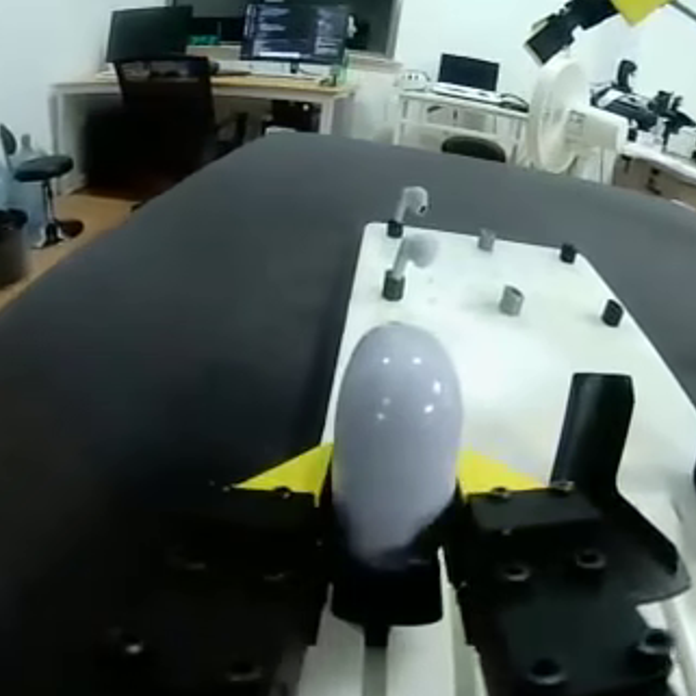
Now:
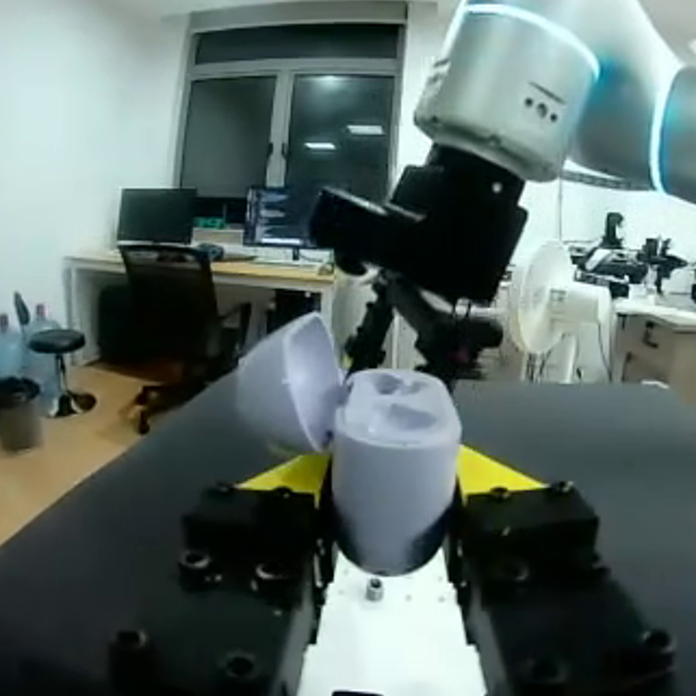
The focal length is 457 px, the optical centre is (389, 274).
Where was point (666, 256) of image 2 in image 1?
[676, 113]
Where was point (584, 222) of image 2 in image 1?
[596, 64]
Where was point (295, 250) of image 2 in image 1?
[294, 64]
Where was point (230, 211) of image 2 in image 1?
[226, 29]
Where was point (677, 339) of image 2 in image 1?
[682, 189]
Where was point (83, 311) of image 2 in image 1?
[70, 136]
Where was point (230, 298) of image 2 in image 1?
[227, 108]
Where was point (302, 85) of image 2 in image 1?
out of view
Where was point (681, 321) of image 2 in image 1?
[687, 174]
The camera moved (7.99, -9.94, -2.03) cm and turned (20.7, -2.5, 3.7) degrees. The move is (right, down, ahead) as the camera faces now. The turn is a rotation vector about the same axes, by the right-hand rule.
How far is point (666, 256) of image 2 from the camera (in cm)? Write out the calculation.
In image 1: (676, 113)
Lens distortion: too large to triangulate
Estimated depth ≈ 166.3 cm
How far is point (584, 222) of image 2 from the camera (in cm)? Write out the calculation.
In image 1: (596, 64)
Lens distortion: too large to triangulate
Estimated depth ≈ 266.3 cm
